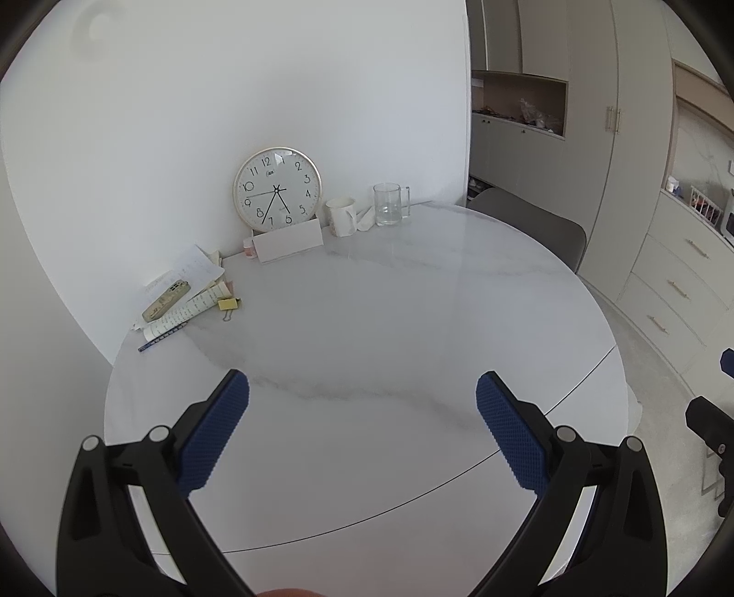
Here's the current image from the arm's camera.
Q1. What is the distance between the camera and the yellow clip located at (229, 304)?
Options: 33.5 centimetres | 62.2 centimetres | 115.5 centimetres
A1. 62.2 centimetres

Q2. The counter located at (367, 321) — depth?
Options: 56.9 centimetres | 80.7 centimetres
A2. 56.9 centimetres

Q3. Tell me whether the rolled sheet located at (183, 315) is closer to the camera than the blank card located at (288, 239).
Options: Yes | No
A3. Yes

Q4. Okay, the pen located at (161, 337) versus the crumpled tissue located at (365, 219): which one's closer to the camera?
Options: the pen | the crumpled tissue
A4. the pen

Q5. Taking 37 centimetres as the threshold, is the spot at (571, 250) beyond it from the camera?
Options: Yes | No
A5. Yes

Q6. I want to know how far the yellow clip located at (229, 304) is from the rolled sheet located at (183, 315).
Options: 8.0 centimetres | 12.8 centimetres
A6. 12.8 centimetres

